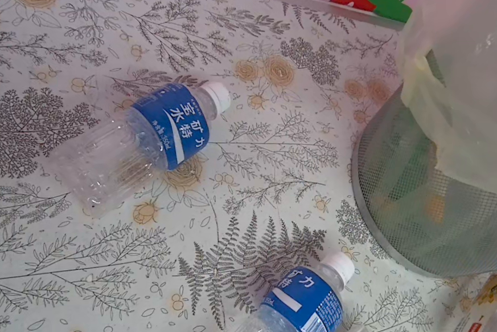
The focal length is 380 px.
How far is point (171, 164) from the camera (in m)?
0.340
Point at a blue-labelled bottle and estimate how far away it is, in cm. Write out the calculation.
Location: (106, 162)
Edges: (69, 186), (229, 96)
Apparent size = √((229 - 69)² + (186 - 96)²) = 184 px
Real size ≈ 16.2 cm
Distance = focal length × real size / apparent size = 380 × 16.2 / 184 = 33.5 cm
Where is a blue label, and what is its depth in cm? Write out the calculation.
Location: (171, 108)
Edges: (157, 134), (201, 109)
Apparent size = √((201 - 157)² + (134 - 109)²) = 51 px
Real size ≈ 4.4 cm
Distance = focal length × real size / apparent size = 380 × 4.4 / 51 = 32.8 cm
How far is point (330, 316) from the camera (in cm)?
32.3
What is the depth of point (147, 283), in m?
0.334
